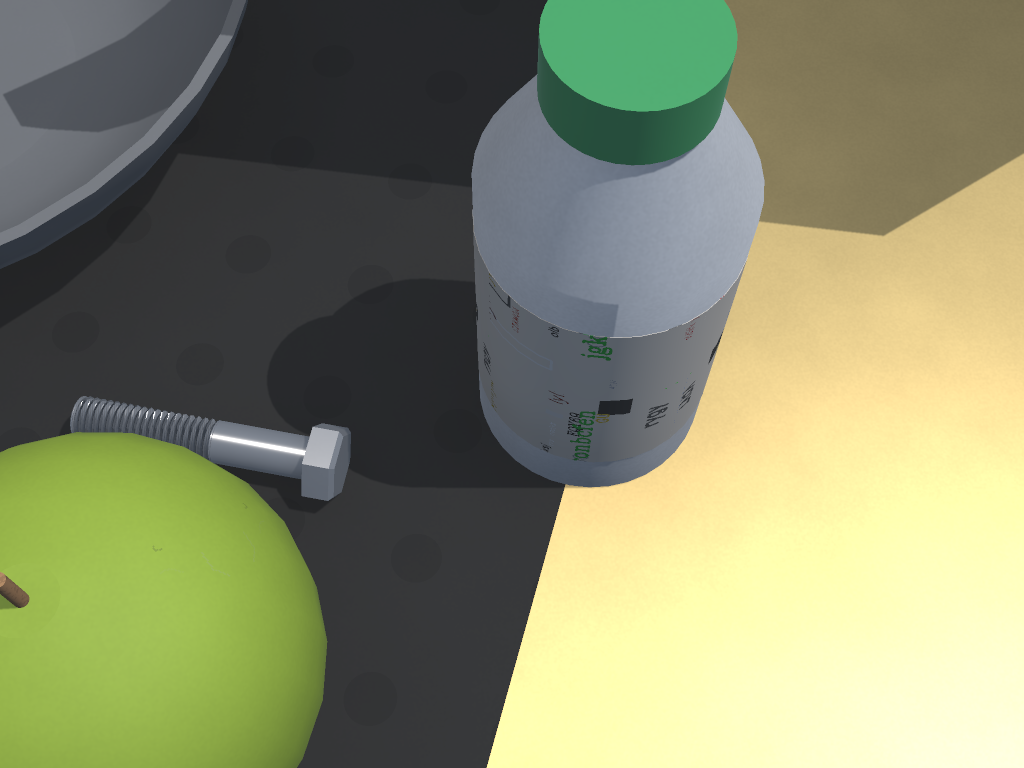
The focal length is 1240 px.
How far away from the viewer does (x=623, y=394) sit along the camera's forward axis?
0.241 metres

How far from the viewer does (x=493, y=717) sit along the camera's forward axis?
26.1cm

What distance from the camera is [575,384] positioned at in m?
0.238

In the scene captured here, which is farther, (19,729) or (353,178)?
(353,178)

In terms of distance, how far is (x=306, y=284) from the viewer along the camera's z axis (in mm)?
307

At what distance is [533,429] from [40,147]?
15.5 cm

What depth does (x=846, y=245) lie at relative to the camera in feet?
1.030

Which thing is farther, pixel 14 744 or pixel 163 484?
pixel 163 484

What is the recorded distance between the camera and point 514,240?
21.1 cm

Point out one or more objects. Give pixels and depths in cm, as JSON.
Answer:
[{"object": "bottle", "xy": [611, 236], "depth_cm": 20.2}]

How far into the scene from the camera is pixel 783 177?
32.3 cm

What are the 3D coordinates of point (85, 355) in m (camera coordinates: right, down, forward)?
(-0.102, -0.007, 0.298)

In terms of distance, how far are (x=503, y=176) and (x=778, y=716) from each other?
5.14 inches

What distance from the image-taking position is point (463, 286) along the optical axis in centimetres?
30.7

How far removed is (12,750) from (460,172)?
0.185 m

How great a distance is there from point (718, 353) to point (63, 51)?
0.631 ft

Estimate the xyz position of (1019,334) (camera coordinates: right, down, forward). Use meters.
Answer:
(0.124, -0.012, 0.303)

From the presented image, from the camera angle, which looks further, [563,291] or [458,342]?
[458,342]
